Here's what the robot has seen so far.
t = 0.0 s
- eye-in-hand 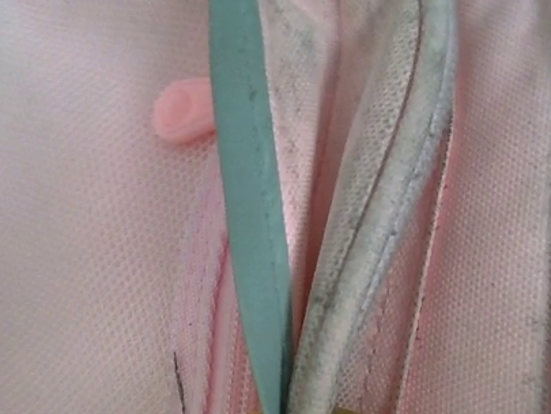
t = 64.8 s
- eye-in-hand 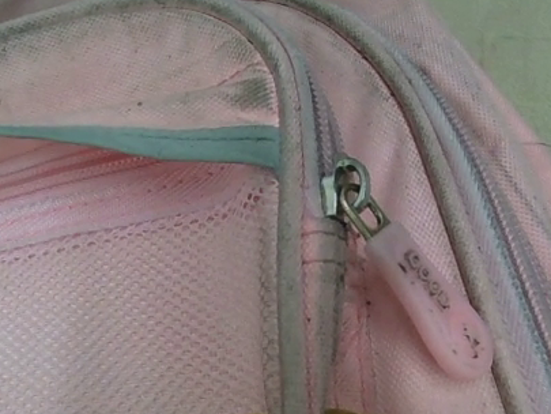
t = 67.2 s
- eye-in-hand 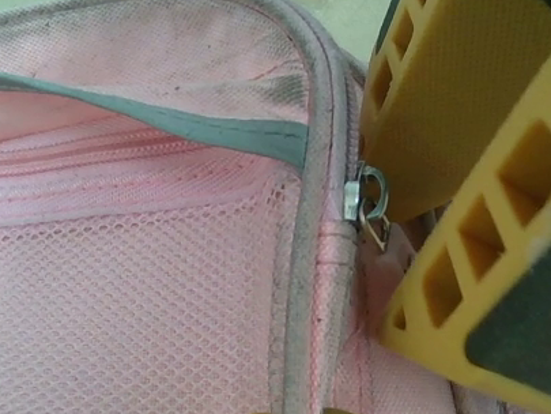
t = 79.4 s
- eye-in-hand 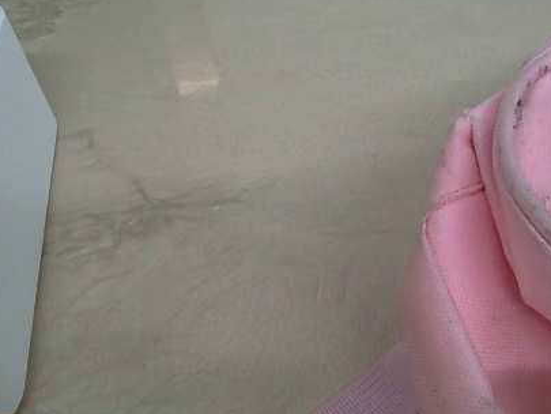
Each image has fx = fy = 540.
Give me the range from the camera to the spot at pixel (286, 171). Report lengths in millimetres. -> Around 227 millimeters.
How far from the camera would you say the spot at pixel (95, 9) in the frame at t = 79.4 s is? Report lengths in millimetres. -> The spot at pixel (95, 9) in the frame at t = 79.4 s sits about 349 millimeters away.
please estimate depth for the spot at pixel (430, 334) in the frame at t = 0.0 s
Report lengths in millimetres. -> The camera is 97 millimeters from the spot at pixel (430, 334) in the frame at t = 0.0 s.
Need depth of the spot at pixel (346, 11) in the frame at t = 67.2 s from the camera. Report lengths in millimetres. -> Around 361 millimeters.
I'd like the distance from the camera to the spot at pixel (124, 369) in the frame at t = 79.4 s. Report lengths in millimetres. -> 172 millimeters or so.
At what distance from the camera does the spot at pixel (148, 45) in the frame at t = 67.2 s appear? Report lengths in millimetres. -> Estimated at 160 millimeters.
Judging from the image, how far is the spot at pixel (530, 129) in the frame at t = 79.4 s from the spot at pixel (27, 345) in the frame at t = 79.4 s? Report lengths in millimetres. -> Roughly 162 millimeters.
